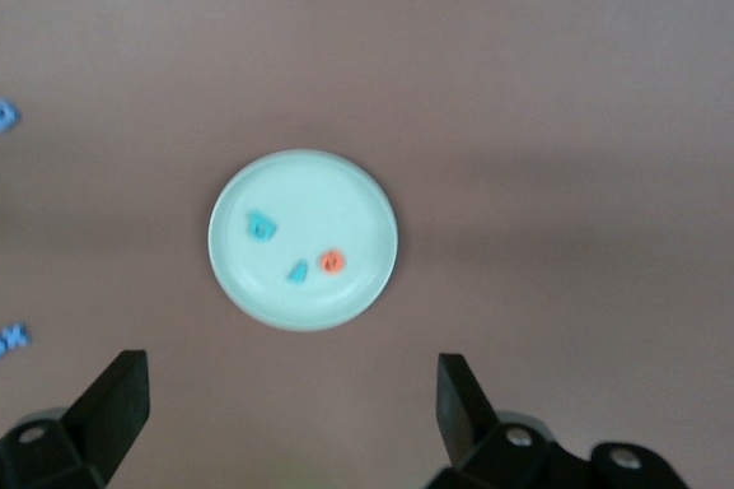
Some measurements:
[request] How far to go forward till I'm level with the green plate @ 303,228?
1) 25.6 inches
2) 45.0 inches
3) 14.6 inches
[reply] 3)
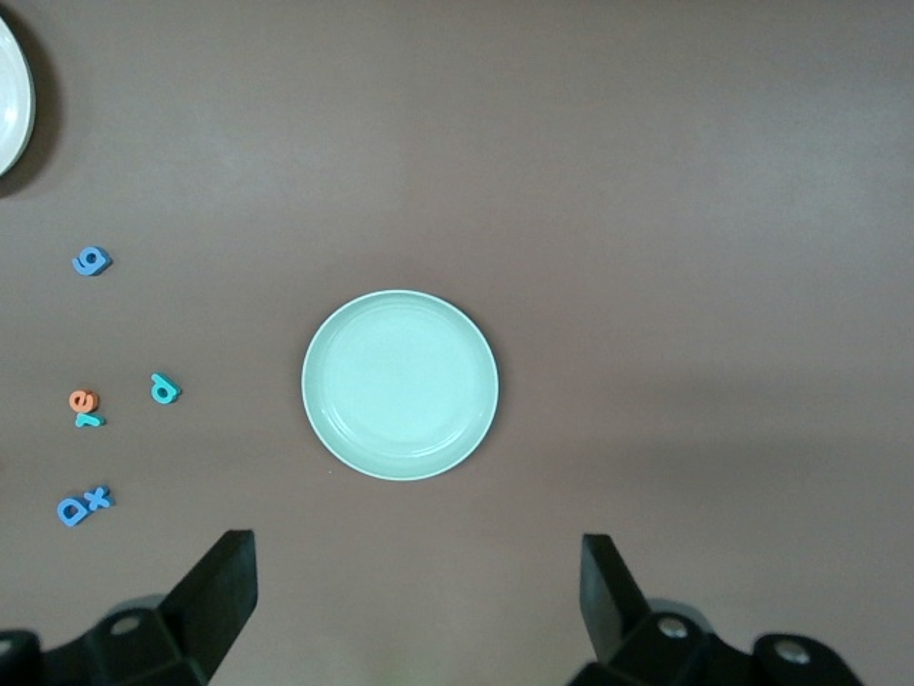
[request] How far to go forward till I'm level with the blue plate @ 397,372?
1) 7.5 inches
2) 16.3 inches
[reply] 2)
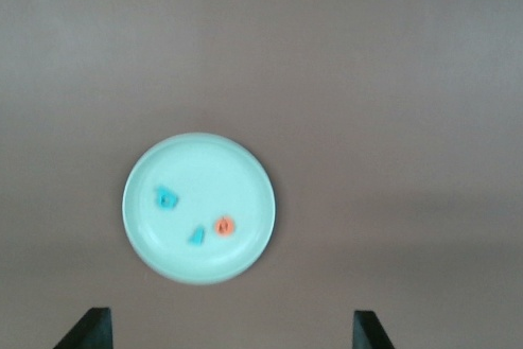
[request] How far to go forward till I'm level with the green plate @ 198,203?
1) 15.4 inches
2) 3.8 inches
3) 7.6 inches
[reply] 1)
